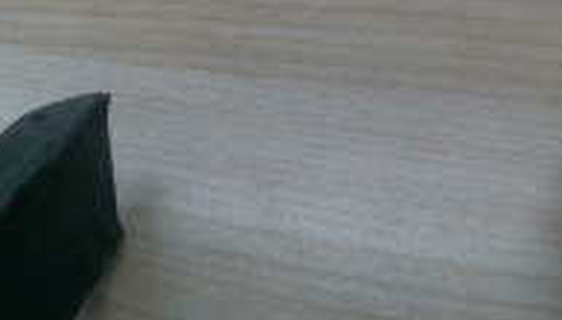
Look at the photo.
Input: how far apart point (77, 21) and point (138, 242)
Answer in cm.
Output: 4.6 centimeters
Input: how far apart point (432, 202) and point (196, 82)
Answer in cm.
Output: 4.7 centimeters
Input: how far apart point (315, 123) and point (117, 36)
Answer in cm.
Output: 4.2 centimeters
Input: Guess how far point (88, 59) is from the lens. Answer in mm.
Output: 119 millimeters
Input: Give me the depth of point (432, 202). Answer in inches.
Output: 4.2 inches
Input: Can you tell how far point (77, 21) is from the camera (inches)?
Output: 4.8 inches
